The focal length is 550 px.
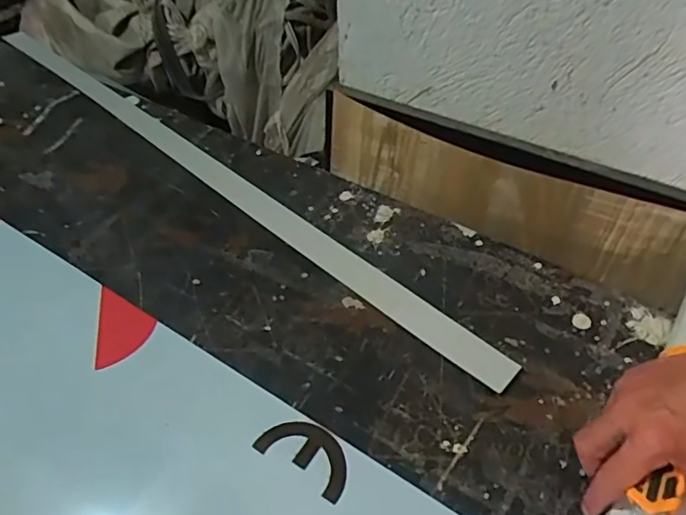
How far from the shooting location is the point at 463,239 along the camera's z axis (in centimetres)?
60.0

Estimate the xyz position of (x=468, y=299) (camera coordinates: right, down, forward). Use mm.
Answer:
(126, 42, 549)

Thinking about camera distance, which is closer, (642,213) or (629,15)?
(629,15)

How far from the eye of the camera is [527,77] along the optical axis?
22.70 inches

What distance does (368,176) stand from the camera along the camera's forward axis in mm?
722

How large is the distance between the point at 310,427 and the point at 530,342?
0.219m

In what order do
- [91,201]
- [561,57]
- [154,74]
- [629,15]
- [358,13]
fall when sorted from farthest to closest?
[154,74], [91,201], [358,13], [561,57], [629,15]

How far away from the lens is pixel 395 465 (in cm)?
44.8

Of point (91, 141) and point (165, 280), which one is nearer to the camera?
point (165, 280)

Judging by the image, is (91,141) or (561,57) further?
(91,141)

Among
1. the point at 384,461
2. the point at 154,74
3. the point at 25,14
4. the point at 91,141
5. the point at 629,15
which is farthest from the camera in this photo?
the point at 25,14

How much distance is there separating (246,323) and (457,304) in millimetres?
212

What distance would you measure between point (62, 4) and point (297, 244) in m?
0.950

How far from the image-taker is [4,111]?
2.755 ft

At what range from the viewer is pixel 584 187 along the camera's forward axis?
0.563 metres

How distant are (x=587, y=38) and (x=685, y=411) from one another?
1.138 ft

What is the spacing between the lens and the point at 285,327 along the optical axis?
0.542 metres

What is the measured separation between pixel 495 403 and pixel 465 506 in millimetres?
93

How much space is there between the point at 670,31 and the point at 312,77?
0.559m

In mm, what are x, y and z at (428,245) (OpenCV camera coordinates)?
(93, -13, 598)

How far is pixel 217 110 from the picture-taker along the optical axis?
1.054m

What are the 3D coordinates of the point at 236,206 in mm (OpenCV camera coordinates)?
(-126, -61, 656)

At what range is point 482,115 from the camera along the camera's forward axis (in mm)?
630
